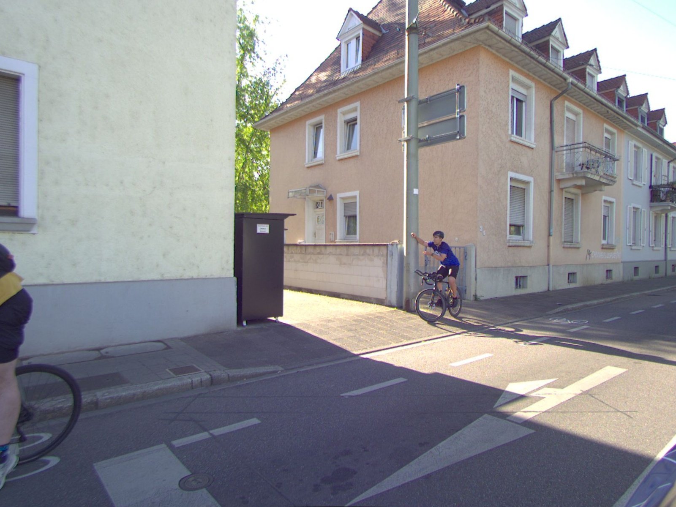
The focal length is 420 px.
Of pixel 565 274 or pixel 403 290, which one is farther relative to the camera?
pixel 565 274

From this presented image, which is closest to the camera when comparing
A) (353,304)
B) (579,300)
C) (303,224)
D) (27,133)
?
(27,133)

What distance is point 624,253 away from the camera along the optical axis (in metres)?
20.2

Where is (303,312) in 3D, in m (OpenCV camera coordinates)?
(-0.74, 1.19, 8.86)

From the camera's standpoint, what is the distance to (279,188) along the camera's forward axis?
20313mm

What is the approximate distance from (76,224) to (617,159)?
21940mm

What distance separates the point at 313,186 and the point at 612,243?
45.3 ft

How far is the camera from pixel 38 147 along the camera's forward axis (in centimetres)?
545

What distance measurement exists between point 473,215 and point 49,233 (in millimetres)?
10246

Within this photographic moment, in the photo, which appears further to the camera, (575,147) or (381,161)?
(575,147)

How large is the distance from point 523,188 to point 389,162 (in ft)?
15.0

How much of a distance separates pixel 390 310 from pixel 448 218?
4.81 metres

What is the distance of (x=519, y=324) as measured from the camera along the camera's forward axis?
8729 mm

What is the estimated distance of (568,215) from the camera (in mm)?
16584

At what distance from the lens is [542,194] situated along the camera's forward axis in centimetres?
1461

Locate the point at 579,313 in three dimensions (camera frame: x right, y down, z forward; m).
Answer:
(5.84, 1.40, 10.13)

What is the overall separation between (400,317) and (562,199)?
10508 mm

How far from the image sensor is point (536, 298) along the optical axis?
482 inches

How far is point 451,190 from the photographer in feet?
42.0

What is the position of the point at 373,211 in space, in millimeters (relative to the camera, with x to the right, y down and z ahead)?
(1302, -1479, 15370)

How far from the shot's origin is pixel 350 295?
11.2m

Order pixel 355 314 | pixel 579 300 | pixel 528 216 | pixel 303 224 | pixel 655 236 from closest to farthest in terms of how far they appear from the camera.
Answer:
pixel 355 314 < pixel 579 300 < pixel 528 216 < pixel 303 224 < pixel 655 236

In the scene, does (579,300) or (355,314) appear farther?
(579,300)
